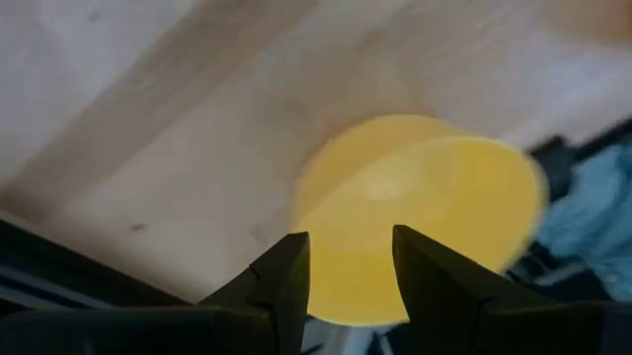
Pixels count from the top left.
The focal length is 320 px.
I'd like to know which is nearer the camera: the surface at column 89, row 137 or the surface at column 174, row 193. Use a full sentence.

Of the surface at column 89, row 137 and the surface at column 174, row 193, the lower depth value goes to the surface at column 89, row 137.

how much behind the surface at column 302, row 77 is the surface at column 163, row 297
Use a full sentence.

From the camera, the surface at column 163, row 297 is more distant than the surface at column 302, row 77 by 6.9 centimeters.

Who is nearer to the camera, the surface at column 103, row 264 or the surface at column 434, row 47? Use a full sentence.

Comparing how far the surface at column 103, row 264 and the surface at column 434, row 47 are from the camera, the nearer is the surface at column 434, row 47.

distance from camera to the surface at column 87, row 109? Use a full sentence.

The distance between the lens and the surface at column 87, row 109 is 13.7 centimeters.

